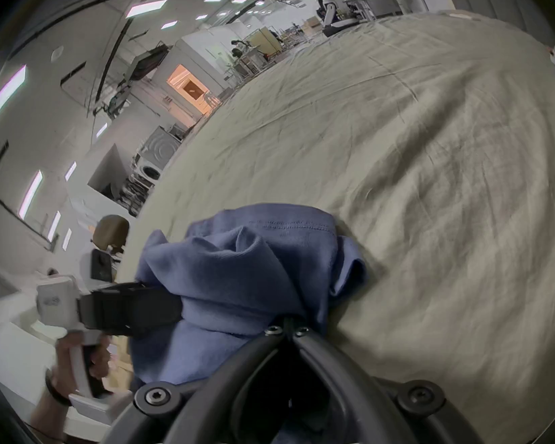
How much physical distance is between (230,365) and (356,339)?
6.5 cm

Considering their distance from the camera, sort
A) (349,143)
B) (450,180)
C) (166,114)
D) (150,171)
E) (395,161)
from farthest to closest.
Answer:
(166,114), (150,171), (349,143), (395,161), (450,180)

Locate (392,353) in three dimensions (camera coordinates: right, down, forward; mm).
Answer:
(55, 64, 67)

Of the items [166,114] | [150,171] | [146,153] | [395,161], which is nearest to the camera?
[395,161]

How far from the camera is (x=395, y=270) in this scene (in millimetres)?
87

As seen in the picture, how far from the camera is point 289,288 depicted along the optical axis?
10.6 centimetres

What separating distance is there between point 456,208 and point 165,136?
10.348 ft

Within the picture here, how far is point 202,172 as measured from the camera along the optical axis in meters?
0.389

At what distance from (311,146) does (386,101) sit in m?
0.096

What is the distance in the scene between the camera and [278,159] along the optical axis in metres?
0.211

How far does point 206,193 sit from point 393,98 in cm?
29.3

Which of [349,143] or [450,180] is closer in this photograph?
[450,180]

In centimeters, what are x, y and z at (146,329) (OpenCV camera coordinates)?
(-12.7, 9.8, 13.4)

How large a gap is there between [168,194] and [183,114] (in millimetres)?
7771

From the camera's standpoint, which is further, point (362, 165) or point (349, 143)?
point (349, 143)

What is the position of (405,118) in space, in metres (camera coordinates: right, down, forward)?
(0.111, -0.095, 0.128)

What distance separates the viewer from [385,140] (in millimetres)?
132

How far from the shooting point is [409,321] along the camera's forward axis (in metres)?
0.070

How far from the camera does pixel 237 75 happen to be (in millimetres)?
5108

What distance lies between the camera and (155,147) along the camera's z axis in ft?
7.361

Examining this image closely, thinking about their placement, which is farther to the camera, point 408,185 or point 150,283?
point 150,283

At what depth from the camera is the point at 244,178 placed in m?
0.240

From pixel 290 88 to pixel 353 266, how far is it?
0.386m
